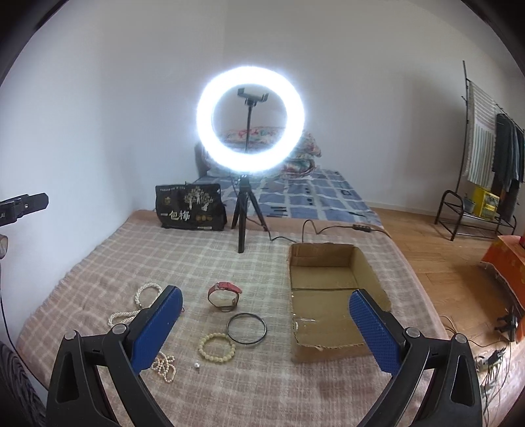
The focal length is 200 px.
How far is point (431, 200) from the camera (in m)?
1.57
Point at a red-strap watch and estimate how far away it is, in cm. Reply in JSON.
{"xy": [225, 296], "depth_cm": 39.9}
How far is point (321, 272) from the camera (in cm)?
45.5
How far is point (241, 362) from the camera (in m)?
0.27
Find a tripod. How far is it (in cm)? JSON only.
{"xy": [244, 210], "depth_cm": 54.2}
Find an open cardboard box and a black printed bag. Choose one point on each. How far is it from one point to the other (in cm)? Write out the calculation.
Open cardboard box: at (331, 296), depth: about 38.8 cm
Black printed bag: at (190, 210), depth: about 61.5 cm
Gap in the image plane: about 42.2 cm
Depth gap = 61.5 - 38.8 = 22.7 cm
Straight-line distance = sqrt(gap in the image plane^2 + depth gap^2) = sqrt(42.2^2 + 22.7^2) = 47.9 cm
